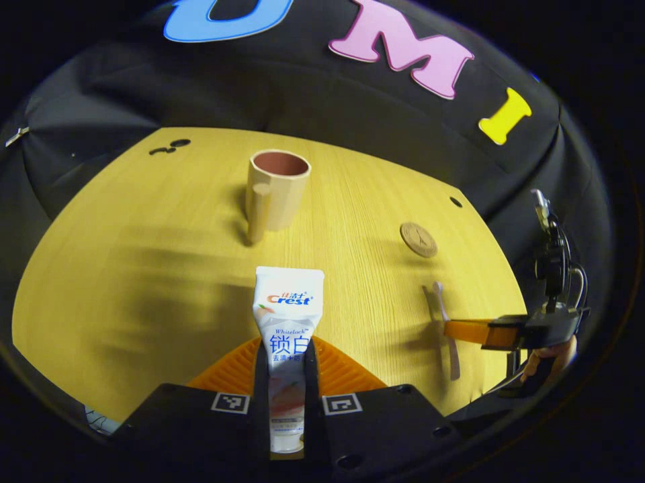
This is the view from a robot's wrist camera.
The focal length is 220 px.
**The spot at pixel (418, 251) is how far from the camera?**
approximately 37.0cm

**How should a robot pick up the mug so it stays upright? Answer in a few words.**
Grip its handle and keep it level.

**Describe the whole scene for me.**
A wide-angle view looks across a light wood-coloured table with dark fabric behind it and large colourful letters hanging at the top. A gripper with orange fingers holds a white tube in the foreground, and a mug and a round wooden disc sit further back on the table. On the right, another orange-tipped gripper reaches over a slim pinkish item.

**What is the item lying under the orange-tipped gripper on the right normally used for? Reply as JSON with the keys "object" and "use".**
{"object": "toothbrush", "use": "brushing teeth"}

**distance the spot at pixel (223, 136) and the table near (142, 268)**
approximately 45.1cm

